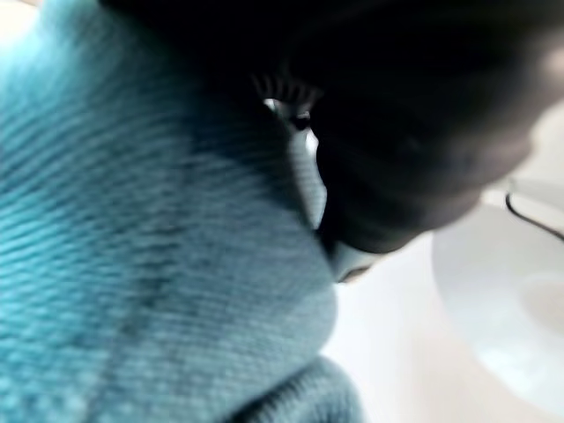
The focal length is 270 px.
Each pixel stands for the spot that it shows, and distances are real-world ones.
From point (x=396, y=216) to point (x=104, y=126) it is 7 centimetres.
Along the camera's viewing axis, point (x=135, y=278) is 6 centimetres out.
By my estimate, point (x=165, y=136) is 7 centimetres from the camera.
